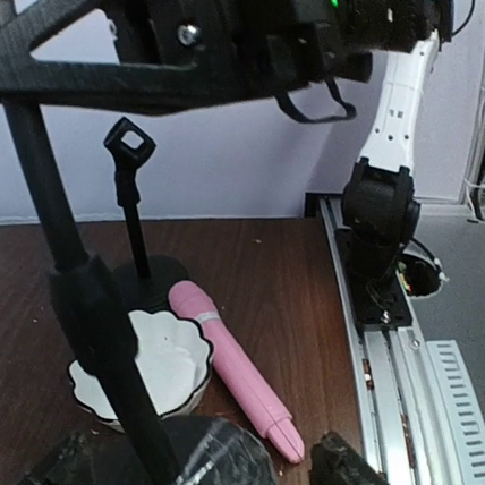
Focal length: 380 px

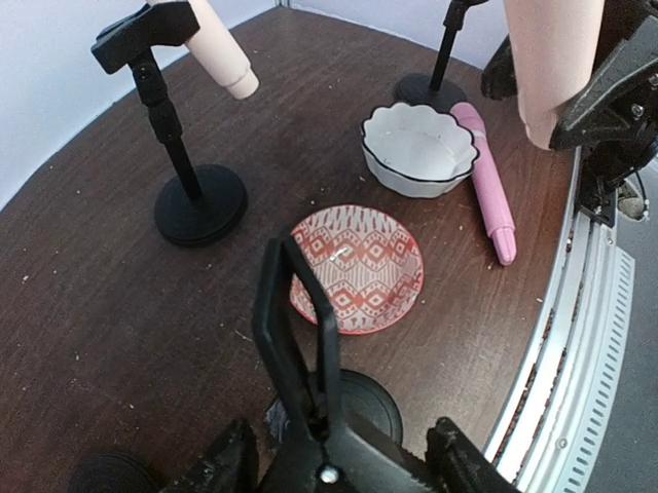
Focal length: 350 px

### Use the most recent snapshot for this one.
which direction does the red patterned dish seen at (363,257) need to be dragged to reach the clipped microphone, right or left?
left

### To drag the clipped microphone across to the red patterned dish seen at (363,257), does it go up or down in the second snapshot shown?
down

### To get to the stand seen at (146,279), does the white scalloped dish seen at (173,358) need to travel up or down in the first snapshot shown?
up

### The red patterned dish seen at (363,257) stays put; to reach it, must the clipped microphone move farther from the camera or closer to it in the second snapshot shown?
farther

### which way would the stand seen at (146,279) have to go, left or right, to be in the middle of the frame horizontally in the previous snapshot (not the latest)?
right

